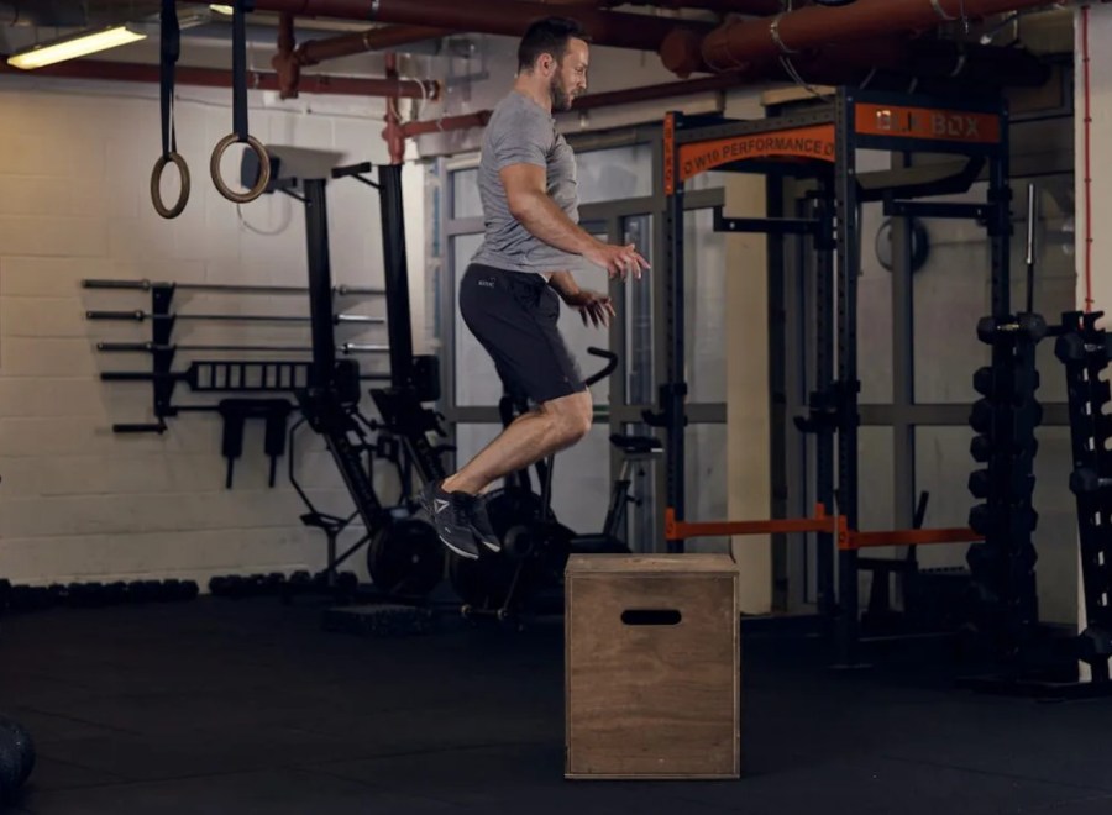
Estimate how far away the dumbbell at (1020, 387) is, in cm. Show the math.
Endpoints: (972, 381), (1039, 381)
True size ≈ 22.1 cm
Apparent size = 1039 − 972 = 67 px
Focal length ≈ 1850 px
Depth = focal length × true size ÷ apparent size = 1850 × 22.1 ÷ 67 = 610.2 cm
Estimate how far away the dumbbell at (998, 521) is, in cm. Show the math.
Endpoints: (968, 518), (1036, 525)
True size ≈ 22.9 cm
Apparent size = √((1036 − 968)² + (525 − 518)²) = 68 px
Depth = focal length × true size ÷ apparent size = 1850 × 22.9 ÷ 68 = 623.0 cm
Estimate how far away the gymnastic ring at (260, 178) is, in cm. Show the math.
Endpoints: (237, 134), (237, 204)
True size ≈ 20.4 cm
Apparent size = 204 − 134 = 70 px
Depth = focal length × true size ÷ apparent size = 1850 × 20.4 ÷ 70 = 539.1 cm
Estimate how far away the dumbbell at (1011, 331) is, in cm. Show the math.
Endpoints: (976, 330), (1046, 327)
True size ≈ 22.7 cm
Apparent size = √((1046 − 976)² + (330 − 327)²) = 70 px
Depth = focal length × true size ÷ apparent size = 1850 × 22.7 ÷ 70 = 599.9 cm
